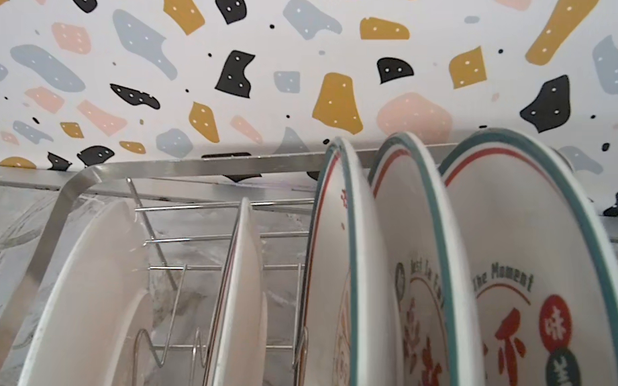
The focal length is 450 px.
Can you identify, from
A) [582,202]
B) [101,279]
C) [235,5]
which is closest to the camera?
[582,202]

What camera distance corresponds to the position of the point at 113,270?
0.617ft

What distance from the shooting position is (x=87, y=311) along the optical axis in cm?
16.5

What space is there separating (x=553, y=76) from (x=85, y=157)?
16.98 inches

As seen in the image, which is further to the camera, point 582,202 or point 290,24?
point 290,24

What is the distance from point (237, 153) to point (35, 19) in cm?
18.8

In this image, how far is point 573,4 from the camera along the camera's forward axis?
0.285 metres

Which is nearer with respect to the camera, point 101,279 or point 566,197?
point 566,197

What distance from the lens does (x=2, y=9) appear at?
1.191 feet

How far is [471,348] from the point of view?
0.334 ft

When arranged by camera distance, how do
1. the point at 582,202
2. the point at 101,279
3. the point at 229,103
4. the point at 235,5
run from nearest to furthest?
1. the point at 582,202
2. the point at 101,279
3. the point at 235,5
4. the point at 229,103

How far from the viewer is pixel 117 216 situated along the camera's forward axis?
0.655ft

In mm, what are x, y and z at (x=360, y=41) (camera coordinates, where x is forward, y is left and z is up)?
(328, -35, 97)

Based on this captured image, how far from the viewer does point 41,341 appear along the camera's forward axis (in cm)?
13.9

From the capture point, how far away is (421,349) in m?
0.150

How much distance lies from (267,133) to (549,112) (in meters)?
0.220

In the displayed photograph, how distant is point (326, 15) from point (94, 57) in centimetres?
19.9

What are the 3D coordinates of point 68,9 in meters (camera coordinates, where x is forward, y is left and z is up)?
(0.353, 0.185, 0.129)

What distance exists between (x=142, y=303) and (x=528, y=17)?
277 millimetres

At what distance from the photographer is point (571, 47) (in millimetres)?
303

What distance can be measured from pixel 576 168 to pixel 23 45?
46.3cm

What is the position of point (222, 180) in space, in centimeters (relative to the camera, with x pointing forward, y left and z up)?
(44.4, 8.6, 1.0)
